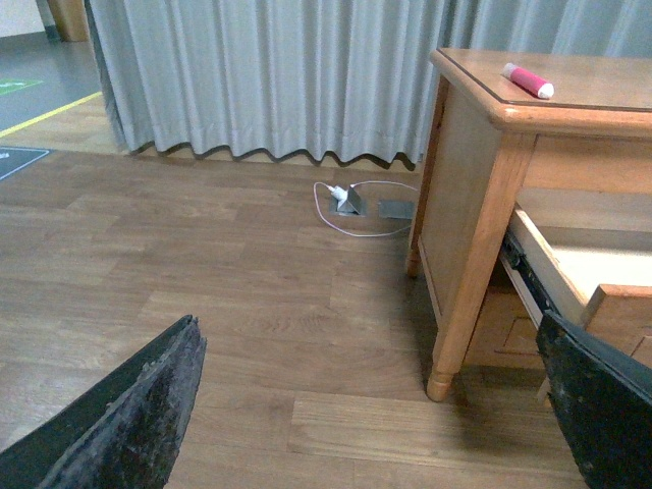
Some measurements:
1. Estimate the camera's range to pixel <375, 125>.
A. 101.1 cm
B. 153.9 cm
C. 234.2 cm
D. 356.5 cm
B.
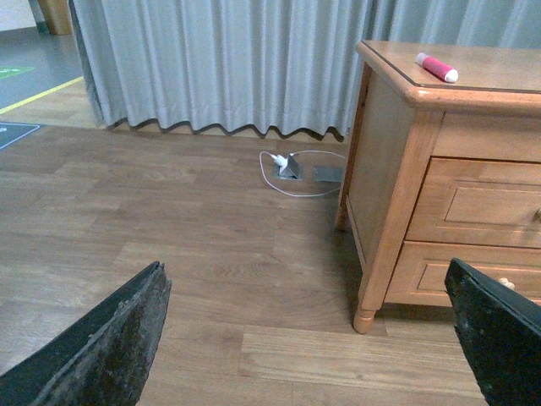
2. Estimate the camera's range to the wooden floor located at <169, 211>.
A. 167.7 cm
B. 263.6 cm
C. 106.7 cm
C.
